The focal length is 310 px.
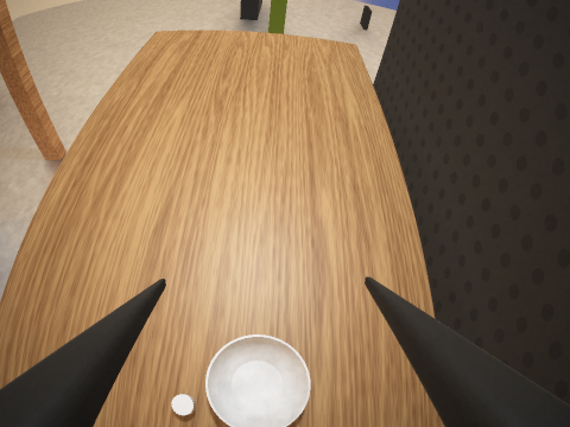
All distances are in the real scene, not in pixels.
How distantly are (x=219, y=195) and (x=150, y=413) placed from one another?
387mm

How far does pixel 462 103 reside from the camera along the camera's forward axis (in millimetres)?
582

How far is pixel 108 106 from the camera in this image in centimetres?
68.2

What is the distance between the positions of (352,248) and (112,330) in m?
0.473

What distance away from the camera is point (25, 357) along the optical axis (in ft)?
1.084

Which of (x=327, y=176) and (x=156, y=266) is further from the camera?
(x=327, y=176)

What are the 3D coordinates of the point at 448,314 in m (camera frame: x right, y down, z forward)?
(0.363, 0.224, 0.590)

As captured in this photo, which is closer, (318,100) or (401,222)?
(401,222)

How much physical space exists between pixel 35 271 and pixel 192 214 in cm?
32.2

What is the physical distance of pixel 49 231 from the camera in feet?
1.521

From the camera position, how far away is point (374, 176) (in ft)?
2.062

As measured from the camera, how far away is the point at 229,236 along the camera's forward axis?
0.509 m

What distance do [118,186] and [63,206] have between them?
0.125 metres

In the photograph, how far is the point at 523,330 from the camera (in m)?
0.365

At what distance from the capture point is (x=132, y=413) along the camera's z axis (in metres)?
0.327

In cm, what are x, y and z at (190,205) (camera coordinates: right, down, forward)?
(-17.0, -1.4, 53.5)

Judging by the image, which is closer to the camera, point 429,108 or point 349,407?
point 349,407
